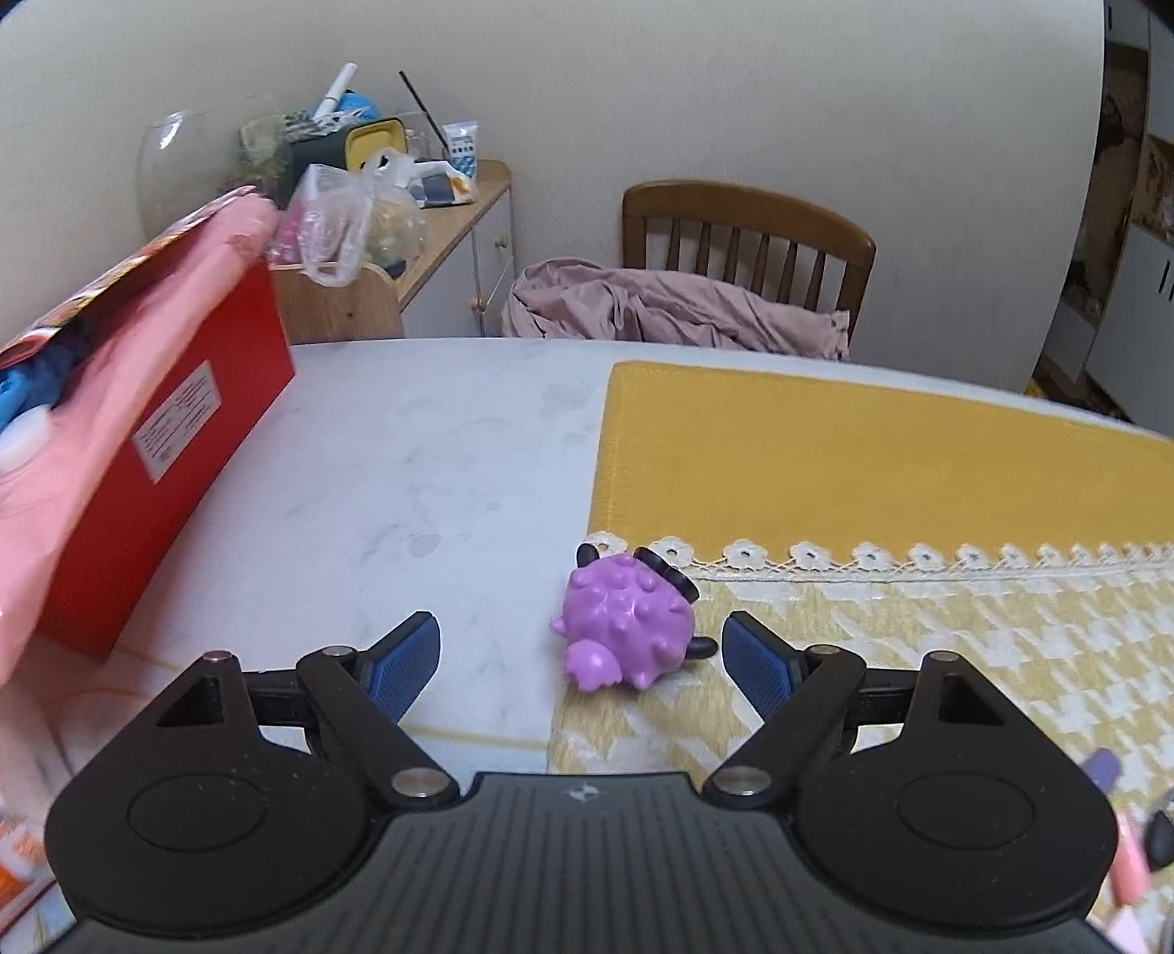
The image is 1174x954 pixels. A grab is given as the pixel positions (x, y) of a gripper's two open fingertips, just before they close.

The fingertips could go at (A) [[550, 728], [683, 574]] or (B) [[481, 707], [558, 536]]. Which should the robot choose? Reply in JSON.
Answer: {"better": "A", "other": "misses"}

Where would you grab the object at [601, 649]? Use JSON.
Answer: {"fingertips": [[519, 672], [718, 591]]}

